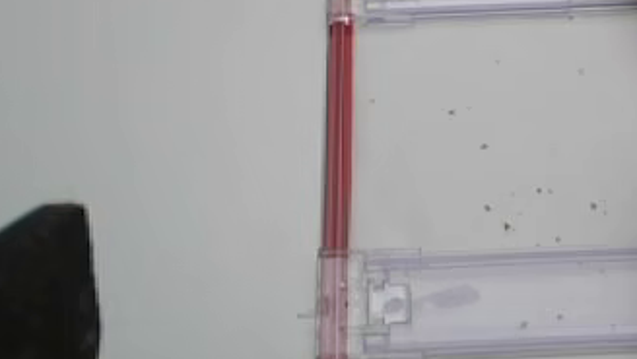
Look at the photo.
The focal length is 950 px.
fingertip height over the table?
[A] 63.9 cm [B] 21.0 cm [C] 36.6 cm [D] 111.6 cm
[B] 21.0 cm
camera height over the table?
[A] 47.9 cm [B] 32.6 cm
[B] 32.6 cm
